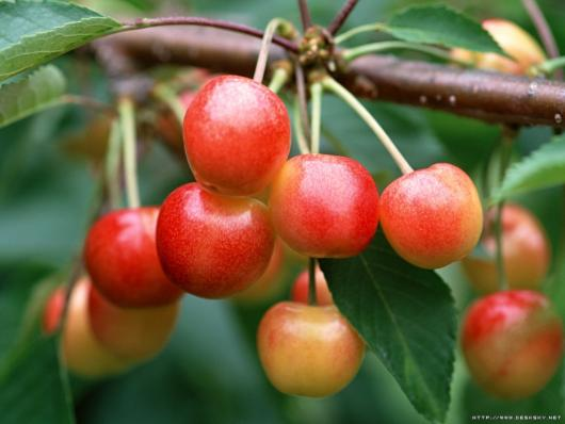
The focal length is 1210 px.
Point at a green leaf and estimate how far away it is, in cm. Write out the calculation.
Location: (440, 29)
Opposite edges: (390, 18), (501, 49)
Size in pixels = √((501 − 390)² + (49 − 18)²) = 115 px
Real size ≈ 2.5 cm
Depth = focal length × real size ÷ size in pixels = 1210 × 2.5 ÷ 115 = 26.3 cm
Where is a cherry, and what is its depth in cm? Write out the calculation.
Location: (236, 135)
Opposite edges: (233, 76), (238, 194)
Size in pixels = √((238 − 233)² + (194 − 76)²) = 118 px
Real size ≈ 2.1 cm
Depth = focal length × real size ÷ size in pixels = 1210 × 2.1 ÷ 118 = 21.5 cm
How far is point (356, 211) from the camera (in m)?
0.22
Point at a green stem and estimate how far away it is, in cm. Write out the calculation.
Location: (400, 46)
Opposite edges: (343, 51), (471, 64)
Size in pixels = √((471 − 343)² + (64 − 51)²) = 129 px
Real size ≈ 2.8 cm
Depth = focal length × real size ÷ size in pixels = 1210 × 2.8 ÷ 129 = 26.3 cm
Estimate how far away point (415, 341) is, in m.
0.24
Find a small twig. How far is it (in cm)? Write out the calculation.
Location: (207, 22)
Opposite edges: (124, 22), (296, 46)
Size in pixels = √((296 − 124)² + (46 − 22)²) = 174 px
Real size ≈ 3.5 cm
Depth = focal length × real size ÷ size in pixels = 1210 × 3.5 ÷ 174 = 24.3 cm
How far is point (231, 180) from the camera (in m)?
0.22
